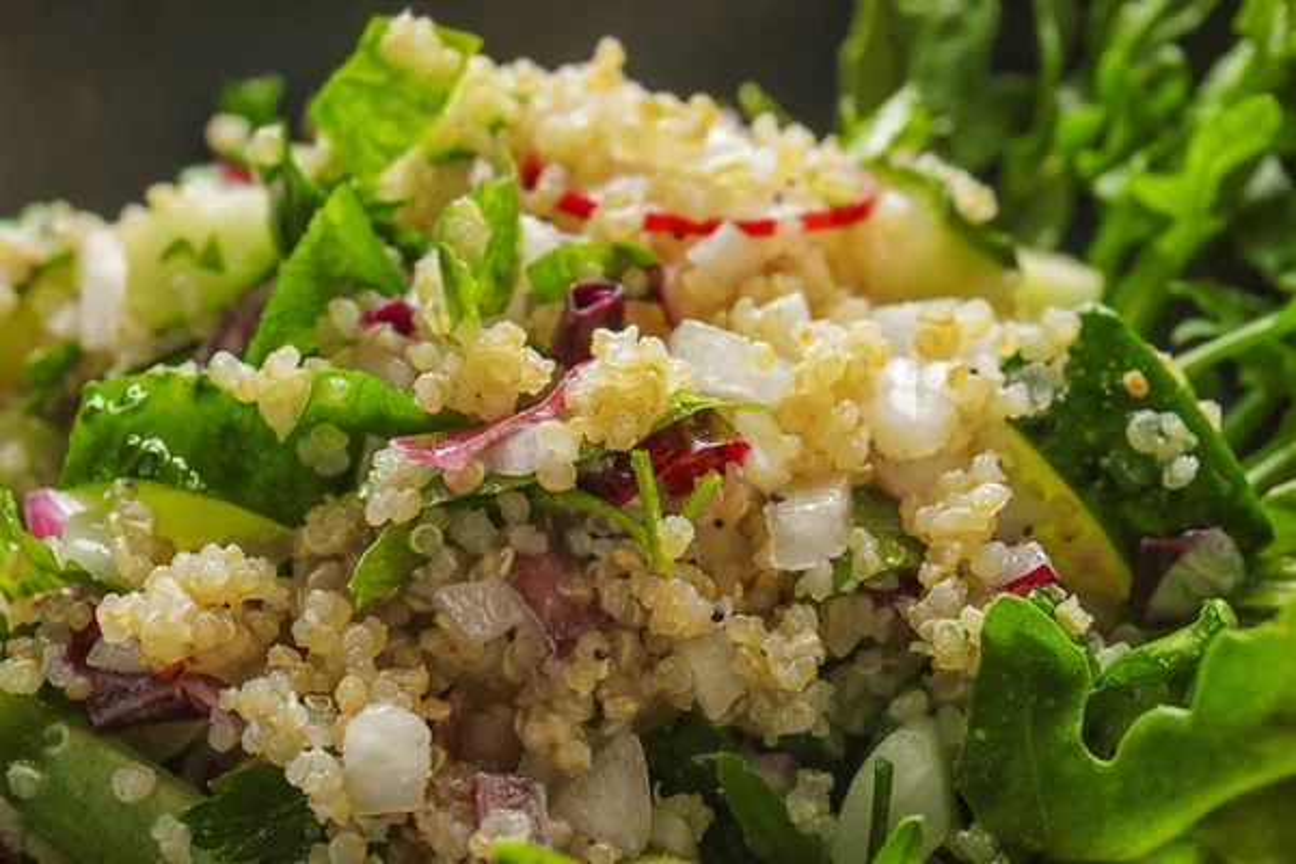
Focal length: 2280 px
Operator: Give your best guess for how wide the green cucumber piece @ x=1124, y=467 is.
Robot: Approx. 1.4 centimetres.
Operator: Check the length of the leafy green @ x=249, y=446.
Robot: Approx. 2.5 centimetres.
Operator: How far does the camera sit from the leafy green @ x=249, y=446?
Robot: Approx. 14.7 centimetres.
